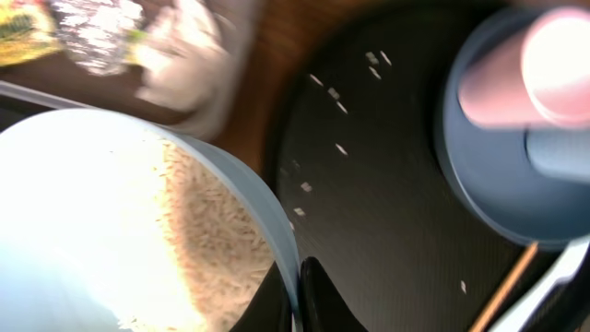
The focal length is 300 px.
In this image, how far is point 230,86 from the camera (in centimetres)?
25.5

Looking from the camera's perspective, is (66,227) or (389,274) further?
(389,274)

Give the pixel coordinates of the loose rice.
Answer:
(212, 239)

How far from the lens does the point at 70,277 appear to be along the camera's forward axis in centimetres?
11.5

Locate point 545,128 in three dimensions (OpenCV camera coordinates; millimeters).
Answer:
(227, -35, 271)

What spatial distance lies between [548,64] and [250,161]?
0.756 feet

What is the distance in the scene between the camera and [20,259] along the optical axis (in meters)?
0.11

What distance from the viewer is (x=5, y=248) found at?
10.5 cm

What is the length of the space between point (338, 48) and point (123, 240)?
22.8 cm

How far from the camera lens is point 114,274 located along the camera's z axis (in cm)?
11.8

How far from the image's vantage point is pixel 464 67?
9.82 inches

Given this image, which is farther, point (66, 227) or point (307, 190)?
point (307, 190)

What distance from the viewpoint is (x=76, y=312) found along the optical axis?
11.5cm

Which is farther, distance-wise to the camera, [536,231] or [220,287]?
[536,231]

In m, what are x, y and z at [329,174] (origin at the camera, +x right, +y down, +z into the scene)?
(0.029, 0.007, 0.266)

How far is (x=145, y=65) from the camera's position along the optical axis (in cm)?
23.8

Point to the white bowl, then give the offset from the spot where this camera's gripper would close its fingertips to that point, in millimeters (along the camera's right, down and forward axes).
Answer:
(121, 239), offset (-67, -6, 19)

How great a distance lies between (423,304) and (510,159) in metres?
0.16

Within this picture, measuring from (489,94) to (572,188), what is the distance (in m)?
0.14
